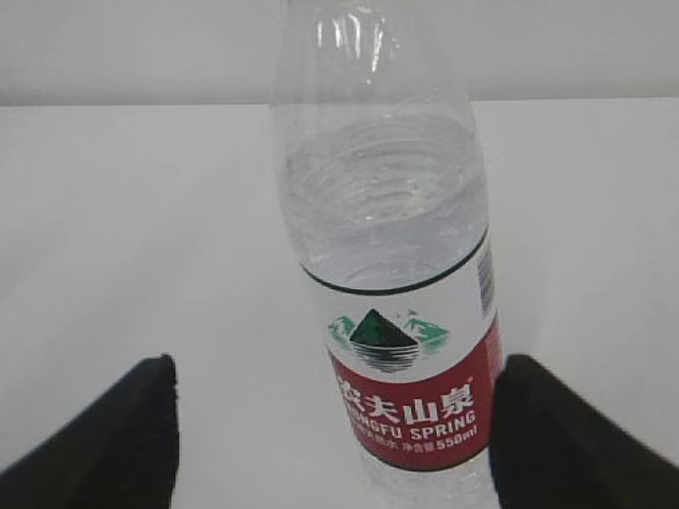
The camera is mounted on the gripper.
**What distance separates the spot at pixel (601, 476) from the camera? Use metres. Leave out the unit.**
0.079

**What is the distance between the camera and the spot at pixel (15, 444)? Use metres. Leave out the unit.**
0.351

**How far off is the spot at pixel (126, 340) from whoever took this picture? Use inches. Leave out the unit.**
15.5

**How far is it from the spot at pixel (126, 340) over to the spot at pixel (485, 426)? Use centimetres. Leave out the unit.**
23.5

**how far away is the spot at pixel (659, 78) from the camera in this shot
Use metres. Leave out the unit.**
0.474

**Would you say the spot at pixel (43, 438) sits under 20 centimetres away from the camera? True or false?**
False.

